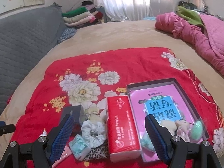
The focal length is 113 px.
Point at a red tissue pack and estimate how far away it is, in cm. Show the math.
Position in the image: (122, 125)
Endpoints: (107, 130), (136, 126)
Size in pixels = sqrt((136 - 107)**2 + (130 - 126)**2) = 29 px
True size ~ 7.2 cm
Depth = focal length * true size / size in pixels = 113 * 7.2 / 29 = 28.1 cm
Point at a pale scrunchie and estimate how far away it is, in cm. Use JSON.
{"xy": [93, 133], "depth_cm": 33.9}
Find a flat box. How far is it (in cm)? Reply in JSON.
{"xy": [190, 104], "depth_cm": 33.5}
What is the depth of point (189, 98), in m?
0.346
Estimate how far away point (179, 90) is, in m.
0.414
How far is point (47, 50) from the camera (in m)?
1.096
